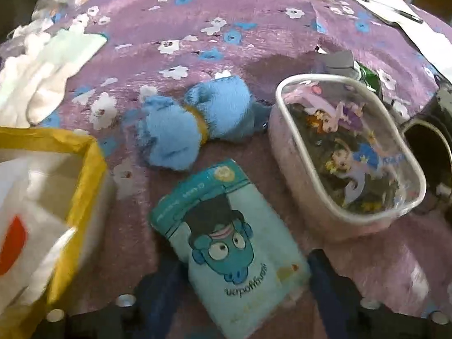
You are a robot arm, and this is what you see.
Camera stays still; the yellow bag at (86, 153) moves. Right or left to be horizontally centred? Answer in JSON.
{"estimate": "right"}
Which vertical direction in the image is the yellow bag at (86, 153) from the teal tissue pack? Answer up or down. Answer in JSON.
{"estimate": "up"}
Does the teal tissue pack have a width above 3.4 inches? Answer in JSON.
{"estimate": false}
